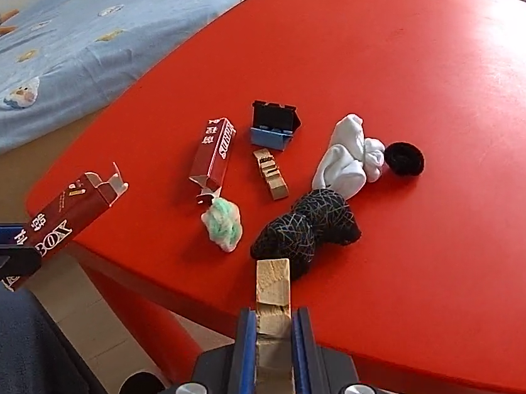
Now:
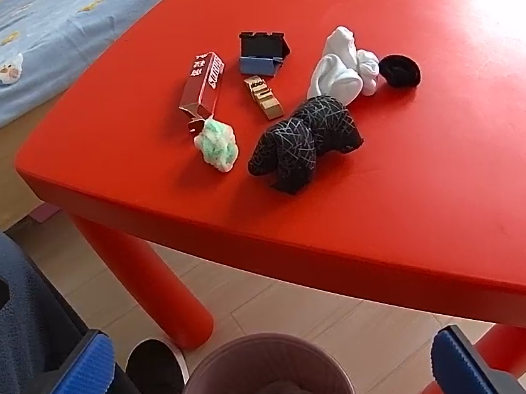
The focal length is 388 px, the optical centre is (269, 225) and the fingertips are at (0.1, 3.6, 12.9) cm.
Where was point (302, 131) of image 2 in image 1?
[303, 228]
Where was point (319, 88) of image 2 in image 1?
[324, 179]
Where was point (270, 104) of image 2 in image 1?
[276, 184]
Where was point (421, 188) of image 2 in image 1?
[410, 284]
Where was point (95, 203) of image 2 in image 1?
[102, 260]
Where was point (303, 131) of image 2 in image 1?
[304, 227]
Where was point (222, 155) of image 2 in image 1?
[226, 236]
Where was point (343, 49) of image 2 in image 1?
[351, 139]
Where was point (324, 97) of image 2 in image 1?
[328, 191]
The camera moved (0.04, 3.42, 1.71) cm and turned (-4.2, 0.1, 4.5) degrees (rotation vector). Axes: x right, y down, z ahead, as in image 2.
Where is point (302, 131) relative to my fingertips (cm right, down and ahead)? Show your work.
In image 1: (303, 228)
Lens distortion: small
Corrected for the turn = (303, 228) rotated by (4.2, -0.1, -4.5) degrees = (301, 197)
Parallax in y = 197 − 131 = 66 px
Pixels from centre = 197 − 225 = -28 px
Depth = (focal length × move down − pixels from centre × move ahead) ÷ parallax = (388 × 3.42 − (-28) × 1.71) ÷ 66 = (1326.96 − (-47.88)) ÷ 66 = 1374.84 ÷ 66 = 20.8 cm
Right of the camera = (x − centre x) × depth ÷ focal length = (302 − 269) × 20.8 ÷ 388 = 1.8 cm
Down from the camera = (y − centre y) × depth ÷ focal length = (131 − 225) × 20.8 ÷ 388 = -5.0 cm
From the fingertips = (right, down, depth) − fingertips = (1.8, -5.0, 20.8) − (0.1, 3.6, 12.9) = (1.7, -8.6, 7.9) cm
Between the fingers? no
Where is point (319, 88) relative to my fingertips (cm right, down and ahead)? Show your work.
In image 1: (324, 179)
Lens distortion: too large to triangulate
Depth by eye ≈ 23.1 cm
Right of the camera ≈ 3.1 cm
Down from the camera ≈ -8.6 cm
From the fingertips = (right, down, depth) − fingertips = (3.1, -8.6, 23.1) − (0.1, 3.6, 12.9) = (3.0, -12.2, 10.2) cm
Between the fingers? no
